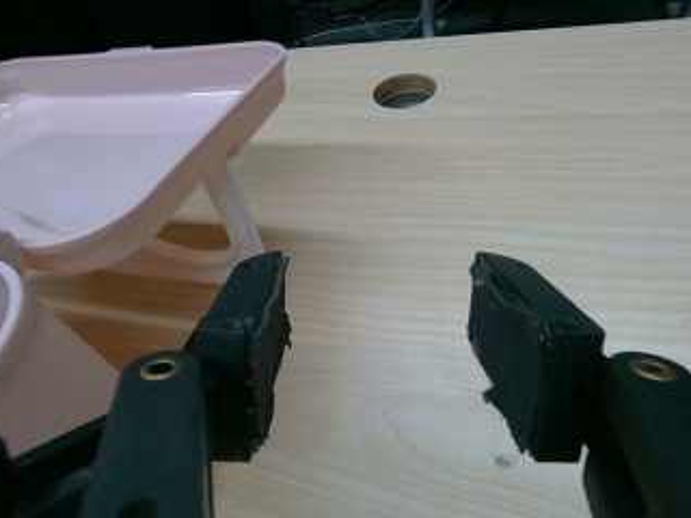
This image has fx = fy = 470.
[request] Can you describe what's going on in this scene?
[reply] Two dark gripper jaws reach in over a light wooden surface with visible grain. On the left are a pale pink tray raised on a support and another pink item partly out of frame. The background beyond the surface is dark, with some cables visible.
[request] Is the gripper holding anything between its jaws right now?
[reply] No, the space between the jaws is empty.
[request] Given point (x=659, y=76) and point (x=61, y=147), return the one farther from the camera. Answer in a sentence.
[reply] In this photo, of point (x=659, y=76) and point (x=61, y=147), the more distant one is point (x=659, y=76).
[request] Depth to the point at (x=87, y=162), please. No need to be exact. Answer in a sentence.
[reply] The picture puts the point at (x=87, y=162) at a depth of 237mm.
[request] From this vantage point, how far off is point (x=340, y=238)? No need to be exact. Answer in a sentence.
[reply] Seen from the camera, point (x=340, y=238) lies at a depth of 284mm.
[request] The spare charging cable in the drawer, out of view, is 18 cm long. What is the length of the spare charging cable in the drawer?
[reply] The spare charging cable is 18 cm long.
[request] What's the depth of point (x=39, y=104) in this frame? No need to be exact. Answer in a sentence.
[reply] From the lens, point (x=39, y=104) is about 293mm away.
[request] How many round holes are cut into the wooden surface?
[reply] Just one.
